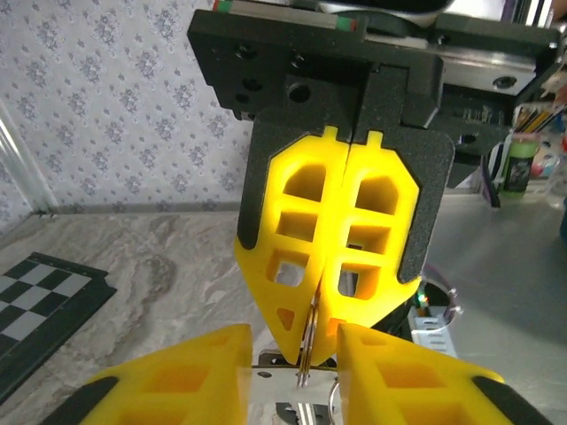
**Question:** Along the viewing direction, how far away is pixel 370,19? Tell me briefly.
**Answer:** Depth: 10.3 centimeters.

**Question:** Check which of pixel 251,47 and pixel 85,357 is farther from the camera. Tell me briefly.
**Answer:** The more distant is pixel 85,357.

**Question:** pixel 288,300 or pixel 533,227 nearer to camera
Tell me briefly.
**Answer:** Pixel 288,300, it seems.

